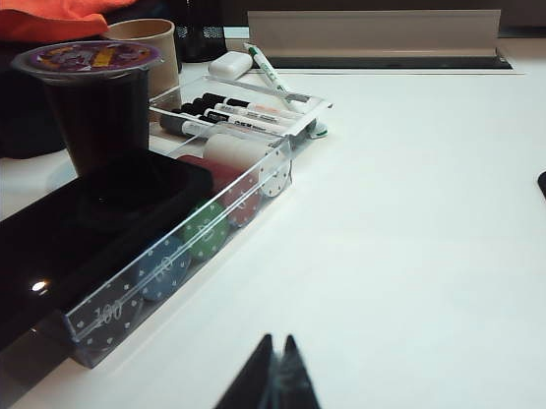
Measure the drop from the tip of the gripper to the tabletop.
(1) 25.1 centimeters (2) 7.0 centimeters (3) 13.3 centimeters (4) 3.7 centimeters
3
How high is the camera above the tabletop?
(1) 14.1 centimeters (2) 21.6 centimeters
2
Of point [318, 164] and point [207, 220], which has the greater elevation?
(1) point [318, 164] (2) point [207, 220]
2
